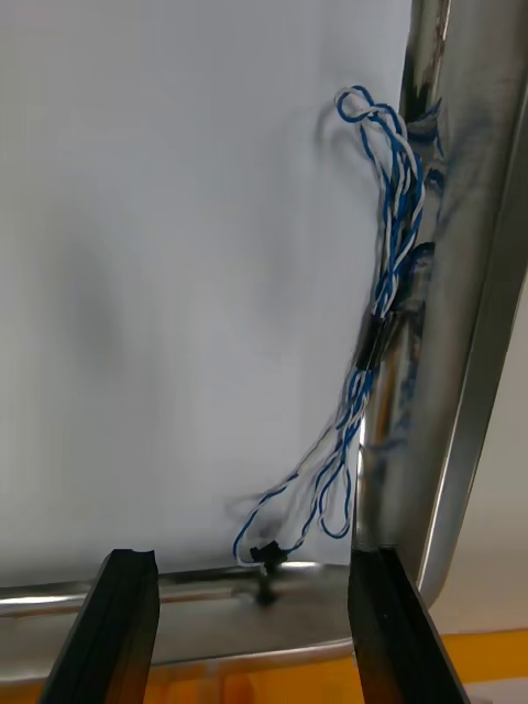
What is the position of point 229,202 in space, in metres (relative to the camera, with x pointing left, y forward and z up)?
(0.007, 0.119, 0.041)

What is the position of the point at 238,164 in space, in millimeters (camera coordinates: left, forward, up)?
(4, 115, 50)

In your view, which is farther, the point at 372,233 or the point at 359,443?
the point at 359,443

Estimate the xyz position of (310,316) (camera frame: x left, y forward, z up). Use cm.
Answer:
(-1.7, 13.6, 1.1)

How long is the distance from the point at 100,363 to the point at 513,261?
0.116 metres

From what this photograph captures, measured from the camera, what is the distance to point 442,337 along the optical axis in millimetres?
121

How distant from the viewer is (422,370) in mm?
131

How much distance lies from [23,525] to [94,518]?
25mm

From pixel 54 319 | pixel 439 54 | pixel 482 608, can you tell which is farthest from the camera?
pixel 482 608

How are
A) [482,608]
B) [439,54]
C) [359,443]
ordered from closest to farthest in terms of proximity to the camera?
[439,54]
[359,443]
[482,608]

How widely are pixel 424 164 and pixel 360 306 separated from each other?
4.3 centimetres

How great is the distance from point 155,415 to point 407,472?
3.42 inches

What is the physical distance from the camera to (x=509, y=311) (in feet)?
0.357

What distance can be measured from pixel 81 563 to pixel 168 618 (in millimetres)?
39

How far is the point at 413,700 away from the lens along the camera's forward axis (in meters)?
0.066

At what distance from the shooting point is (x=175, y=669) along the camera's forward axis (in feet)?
0.498

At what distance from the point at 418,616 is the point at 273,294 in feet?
0.288

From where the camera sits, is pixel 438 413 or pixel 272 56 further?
pixel 438 413

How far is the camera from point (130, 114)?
108 mm

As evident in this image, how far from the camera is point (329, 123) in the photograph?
114 mm

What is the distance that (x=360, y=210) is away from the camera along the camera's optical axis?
12.4 centimetres

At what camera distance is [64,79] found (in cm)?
10.3

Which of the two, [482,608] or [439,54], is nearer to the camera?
[439,54]
